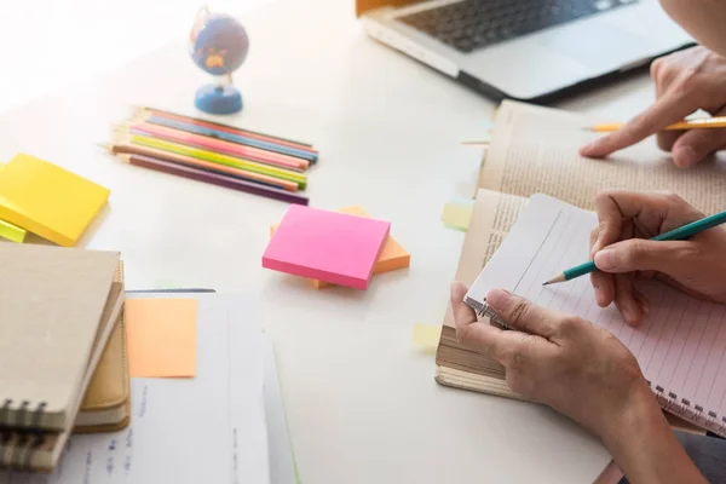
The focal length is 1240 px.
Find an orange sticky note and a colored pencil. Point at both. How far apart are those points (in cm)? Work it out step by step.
Orange sticky note: at (385, 257), depth ~ 90.2 cm
Colored pencil: at (201, 165), depth ~ 97.6 cm
Offset across the image ~ 16.0 cm
Depth offset = 97.6 - 90.2 = 7.4 cm
Straight-line distance = sqrt(offset across the image**2 + depth offset**2) = sqrt(16.0**2 + 7.4**2) = 17.6 cm
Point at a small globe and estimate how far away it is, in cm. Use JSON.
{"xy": [218, 44], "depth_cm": 101.6}
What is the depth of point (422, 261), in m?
0.917
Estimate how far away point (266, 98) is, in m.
1.096
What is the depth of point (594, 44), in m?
1.187
